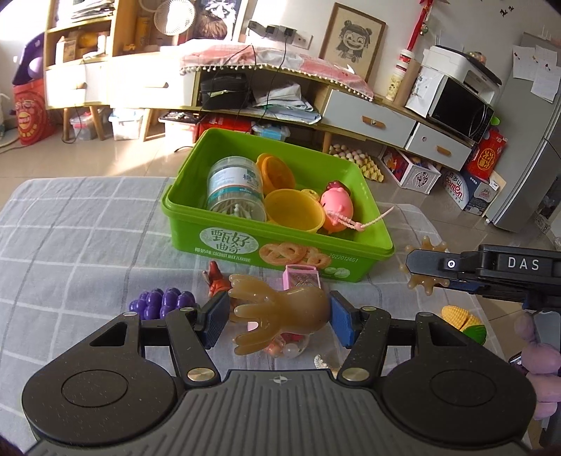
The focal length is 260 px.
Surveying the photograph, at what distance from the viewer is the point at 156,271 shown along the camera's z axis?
0.810ft

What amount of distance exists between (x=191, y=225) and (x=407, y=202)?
126.5cm

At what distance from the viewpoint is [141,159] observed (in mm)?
957

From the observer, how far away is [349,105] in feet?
3.320

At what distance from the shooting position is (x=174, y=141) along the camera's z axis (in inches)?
42.11

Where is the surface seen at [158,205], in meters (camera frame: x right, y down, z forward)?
(-0.160, -0.042, 0.319)

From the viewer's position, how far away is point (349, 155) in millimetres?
1307

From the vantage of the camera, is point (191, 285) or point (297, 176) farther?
point (297, 176)

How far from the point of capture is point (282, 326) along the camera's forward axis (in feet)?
0.417

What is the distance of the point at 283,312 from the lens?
128mm

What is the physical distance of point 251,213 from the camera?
26.9 centimetres

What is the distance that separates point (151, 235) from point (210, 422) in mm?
280

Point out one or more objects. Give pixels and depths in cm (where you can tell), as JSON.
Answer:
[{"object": "pink pig", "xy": [337, 210], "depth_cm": 32.7}, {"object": "green bin", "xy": [224, 242], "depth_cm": 26.5}, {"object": "pink card case", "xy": [303, 279]}, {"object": "checked cloth", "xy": [81, 239], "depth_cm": 24.9}, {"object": "pink capsule ball", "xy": [288, 346], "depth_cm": 21.2}, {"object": "clear jar", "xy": [237, 189]}]

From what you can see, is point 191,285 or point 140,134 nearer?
point 191,285

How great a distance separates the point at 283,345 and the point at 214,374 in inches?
6.43

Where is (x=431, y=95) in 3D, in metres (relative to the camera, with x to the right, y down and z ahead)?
(0.738, -0.685, 0.979)

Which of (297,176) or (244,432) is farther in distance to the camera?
(297,176)

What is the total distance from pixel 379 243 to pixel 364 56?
1.265 meters
